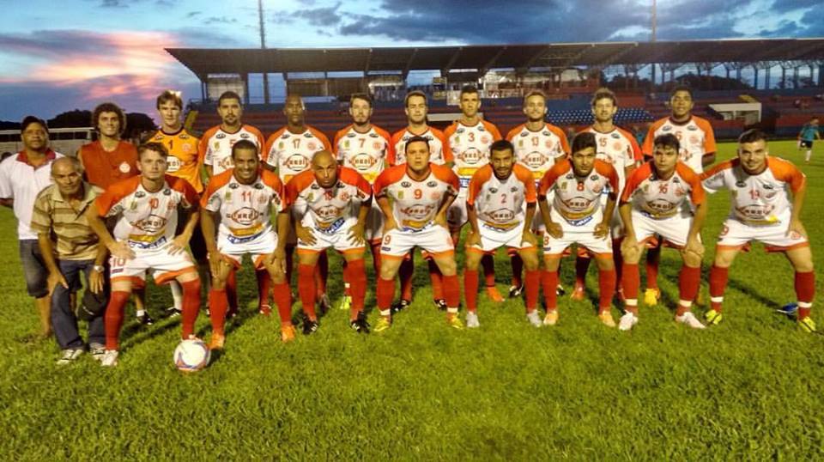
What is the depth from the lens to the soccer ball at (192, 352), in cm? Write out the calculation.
Opposite edges: (172, 354), (211, 354)
True size parallel to the image plane ≈ 30.4 cm
Apparent size = 211 - 172 = 39 px
Focal length ≈ 520 px
Depth = focal length · true size / apparent size = 520 · 30.4 / 39 = 405.3 cm
